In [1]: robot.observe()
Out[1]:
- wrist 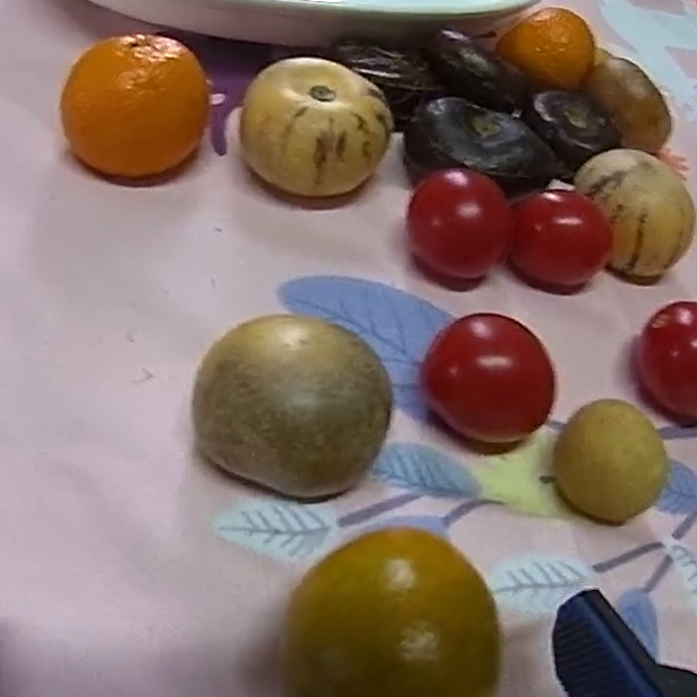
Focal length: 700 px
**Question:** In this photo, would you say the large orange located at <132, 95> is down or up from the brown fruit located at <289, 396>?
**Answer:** up

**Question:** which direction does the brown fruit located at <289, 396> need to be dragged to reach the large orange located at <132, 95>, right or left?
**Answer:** left

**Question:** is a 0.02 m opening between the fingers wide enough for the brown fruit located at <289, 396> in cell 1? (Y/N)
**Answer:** N

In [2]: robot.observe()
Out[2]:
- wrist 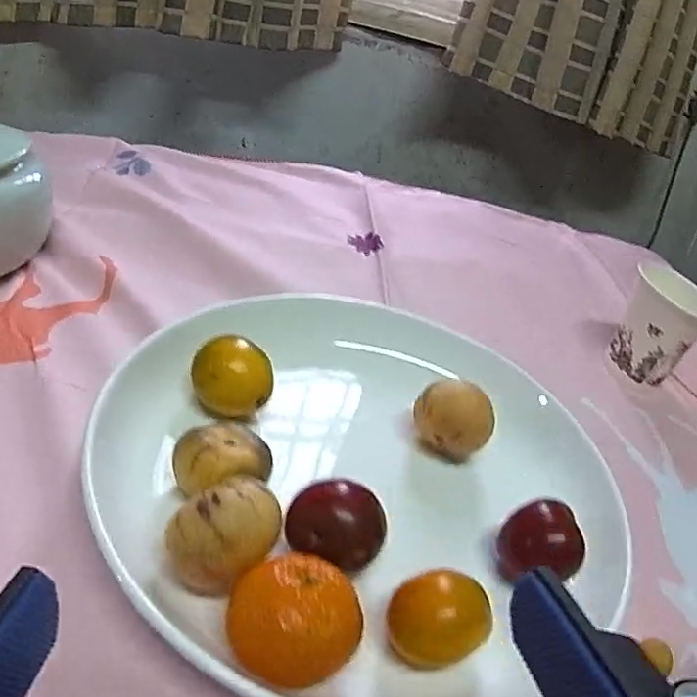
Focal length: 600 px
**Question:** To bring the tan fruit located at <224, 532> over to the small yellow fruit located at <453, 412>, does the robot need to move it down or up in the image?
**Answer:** up

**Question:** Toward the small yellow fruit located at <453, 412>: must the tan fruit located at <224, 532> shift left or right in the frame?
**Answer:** right

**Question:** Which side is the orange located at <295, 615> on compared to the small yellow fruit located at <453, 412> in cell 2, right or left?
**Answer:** left

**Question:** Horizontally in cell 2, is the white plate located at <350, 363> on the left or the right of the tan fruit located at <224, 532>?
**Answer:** right

